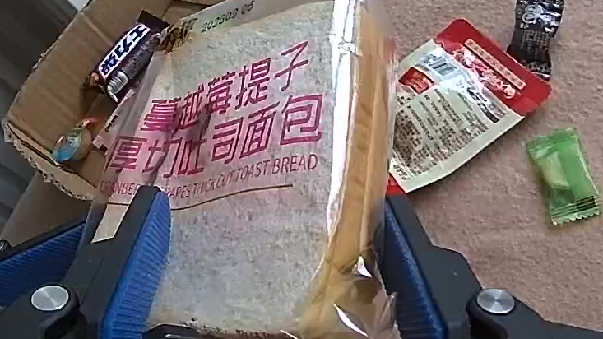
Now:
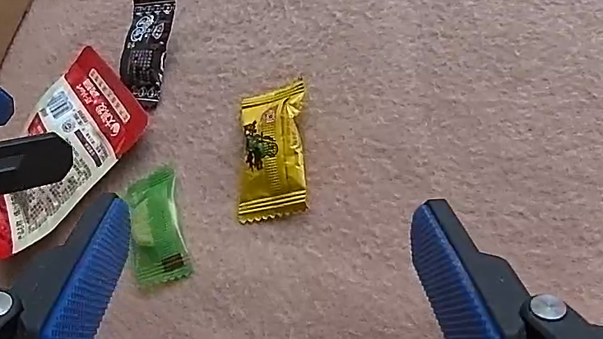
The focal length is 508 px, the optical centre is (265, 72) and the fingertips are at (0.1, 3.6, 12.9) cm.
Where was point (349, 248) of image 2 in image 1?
out of view
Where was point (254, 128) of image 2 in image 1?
out of view
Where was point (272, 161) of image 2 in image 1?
out of view
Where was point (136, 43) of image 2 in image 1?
[530, 25]
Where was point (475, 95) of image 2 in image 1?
out of view
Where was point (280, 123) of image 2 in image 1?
out of view
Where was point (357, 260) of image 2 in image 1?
out of view
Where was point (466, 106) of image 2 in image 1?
out of view
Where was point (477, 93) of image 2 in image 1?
out of view
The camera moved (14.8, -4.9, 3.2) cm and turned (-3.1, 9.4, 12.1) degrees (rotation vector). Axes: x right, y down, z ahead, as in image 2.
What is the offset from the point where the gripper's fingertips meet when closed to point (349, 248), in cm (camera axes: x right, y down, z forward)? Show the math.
In image 1: out of view, so can't triangulate
Estimated depth ≈ 15.1 cm
Right of the camera ≈ 2.6 cm
Down from the camera ≈ 5.5 cm
From the fingertips = (right, down, depth) − fingertips = (2.6, 5.5, 15.1) − (0.1, 3.6, 12.9) = (2.5, 1.9, 2.2) cm
Between the fingers? no
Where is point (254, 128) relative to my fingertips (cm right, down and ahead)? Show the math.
In image 1: out of view, so can't triangulate
Estimated depth ≈ 17.8 cm
Right of the camera = (x − centre x) × depth / focal length = (254 − 265) × 17.8 / 508 = -0.4 cm
Down from the camera = (y − centre y) × depth / focal length = (128 − 72) × 17.8 / 508 = 2.0 cm
From the fingertips = (right, down, depth) − fingertips = (-0.4, 2.0, 17.8) − (0.1, 3.6, 12.9) = (-0.5, -1.6, 4.9) cm
Between the fingers? no
